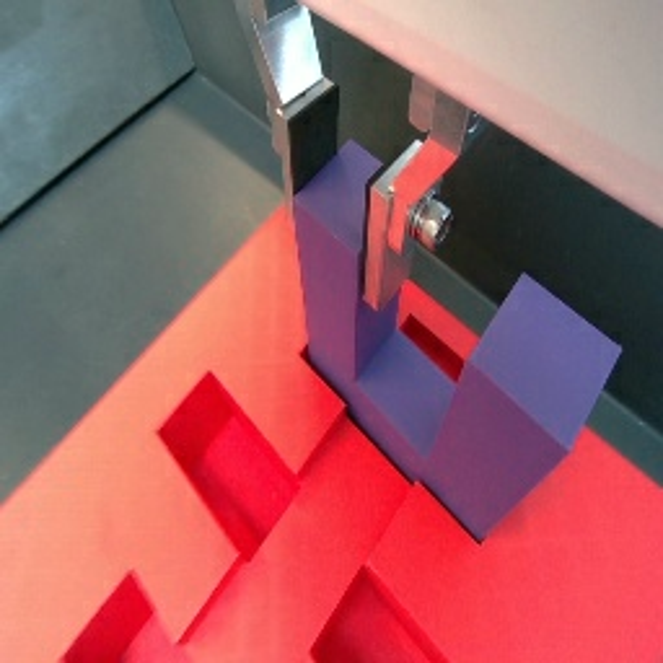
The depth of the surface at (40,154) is 34 centimeters.
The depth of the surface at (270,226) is 24 centimeters.
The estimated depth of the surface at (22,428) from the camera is 26 centimeters.
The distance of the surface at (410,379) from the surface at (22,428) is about 25 centimeters.
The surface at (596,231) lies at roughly 21 centimeters from the camera.
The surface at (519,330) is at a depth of 11 centimeters.
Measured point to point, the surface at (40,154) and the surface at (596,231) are 42 centimeters apart.
